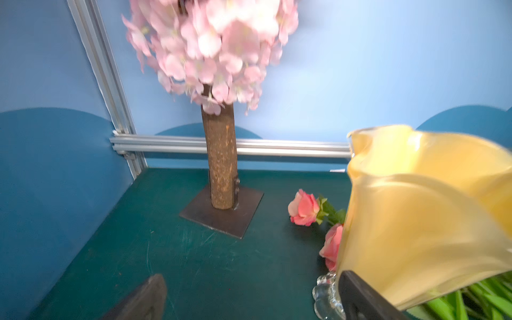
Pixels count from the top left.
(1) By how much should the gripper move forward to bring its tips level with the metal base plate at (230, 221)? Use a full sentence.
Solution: The remaining forward travel before the fingers are even with the metal base plate at (230, 221) is 8.0 inches.
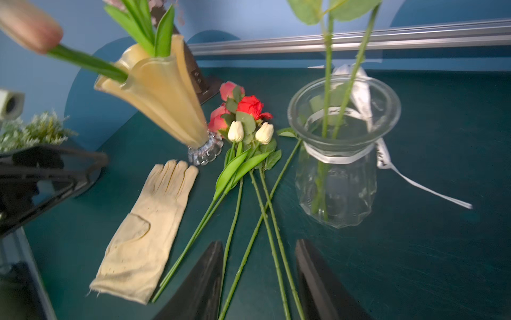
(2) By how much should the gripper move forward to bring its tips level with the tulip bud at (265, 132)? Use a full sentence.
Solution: The remaining forward travel before the fingers are even with the tulip bud at (265, 132) is 12.1 inches.
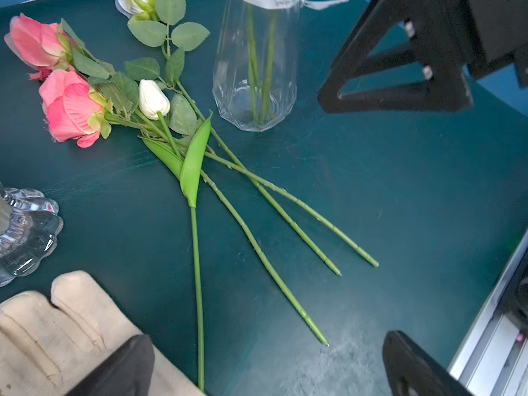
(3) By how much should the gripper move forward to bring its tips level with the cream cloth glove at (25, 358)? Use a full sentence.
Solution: The remaining forward travel before the fingers are even with the cream cloth glove at (25, 358) is 2.1 inches.
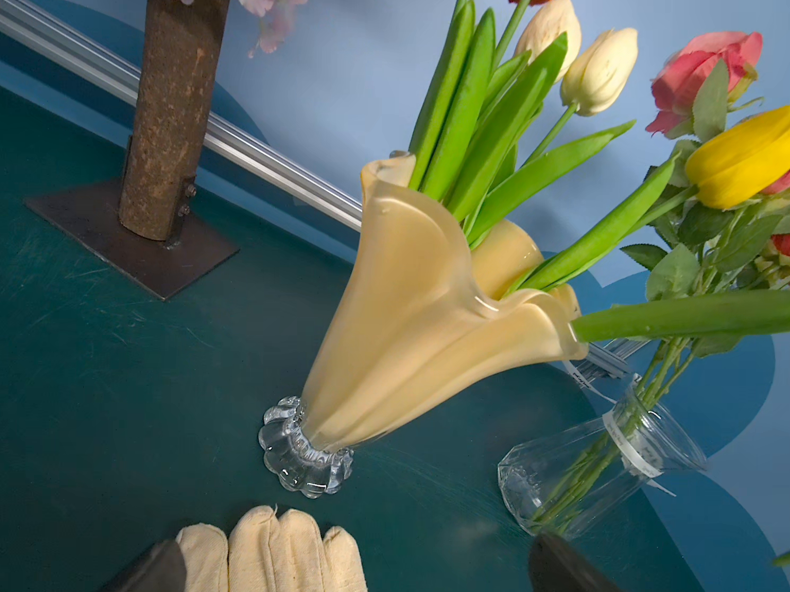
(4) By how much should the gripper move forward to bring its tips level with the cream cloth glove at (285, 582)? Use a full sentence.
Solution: The remaining forward travel before the fingers are even with the cream cloth glove at (285, 582) is 2.9 inches.
